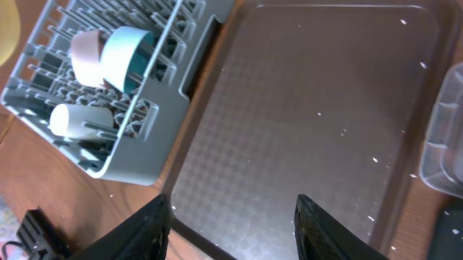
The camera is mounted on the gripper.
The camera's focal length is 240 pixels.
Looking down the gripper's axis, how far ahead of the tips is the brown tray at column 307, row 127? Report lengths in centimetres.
20.9
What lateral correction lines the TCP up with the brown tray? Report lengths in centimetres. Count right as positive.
10.1
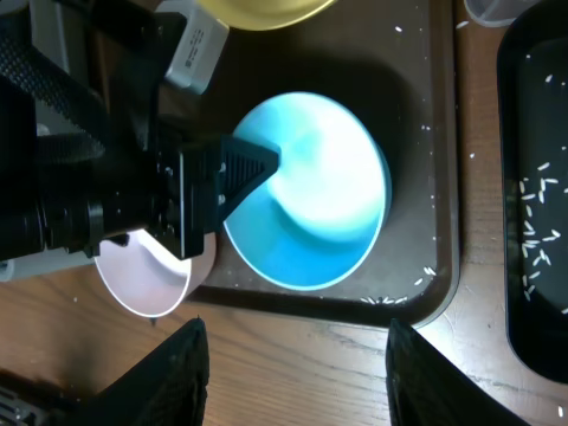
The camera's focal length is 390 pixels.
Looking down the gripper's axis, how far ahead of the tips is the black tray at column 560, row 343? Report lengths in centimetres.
9.7
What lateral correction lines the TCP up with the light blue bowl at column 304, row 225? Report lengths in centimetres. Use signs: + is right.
0.8
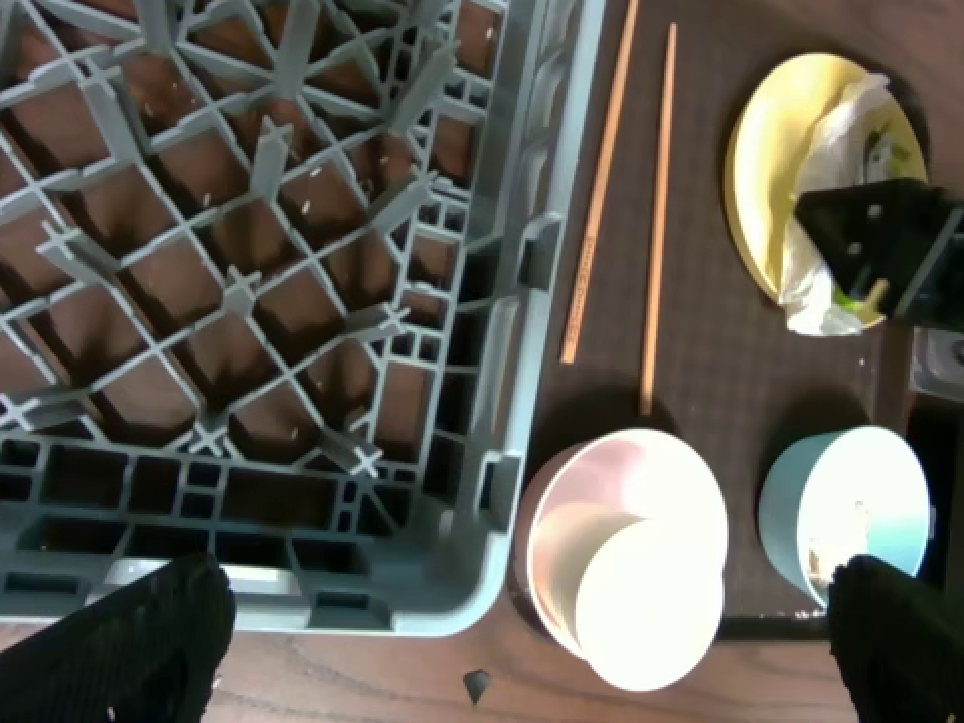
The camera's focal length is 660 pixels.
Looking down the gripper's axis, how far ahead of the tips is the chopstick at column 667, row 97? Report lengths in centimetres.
35.5
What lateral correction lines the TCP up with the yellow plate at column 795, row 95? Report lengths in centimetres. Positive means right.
18.1
